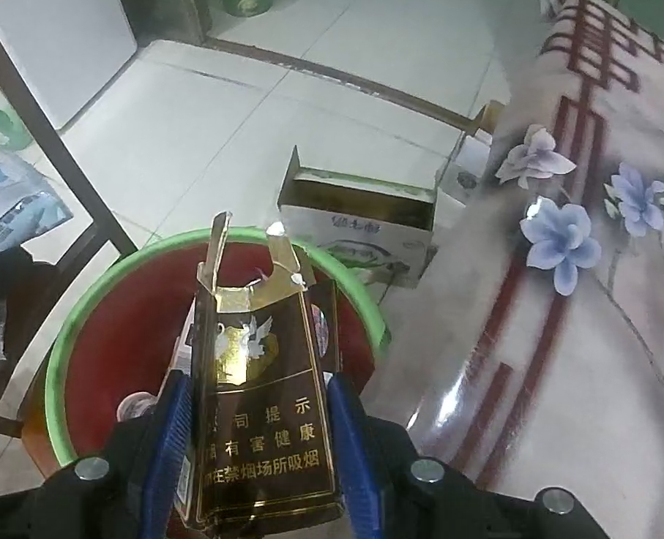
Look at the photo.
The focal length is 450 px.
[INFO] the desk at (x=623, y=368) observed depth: 22.1 cm
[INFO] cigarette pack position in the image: (x=264, y=412)
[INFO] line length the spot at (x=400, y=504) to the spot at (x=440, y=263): 21.1 cm
